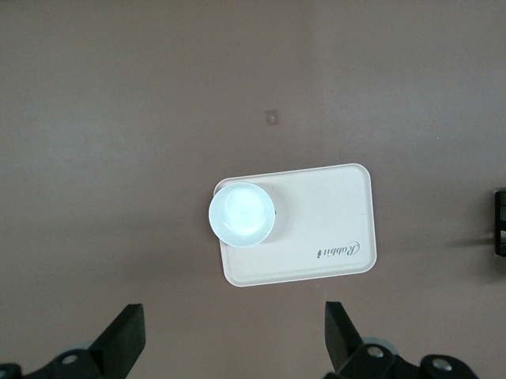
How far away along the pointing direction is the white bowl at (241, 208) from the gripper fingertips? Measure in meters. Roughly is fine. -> About 0.43 meters.
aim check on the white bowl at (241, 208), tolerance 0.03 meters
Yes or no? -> Yes.
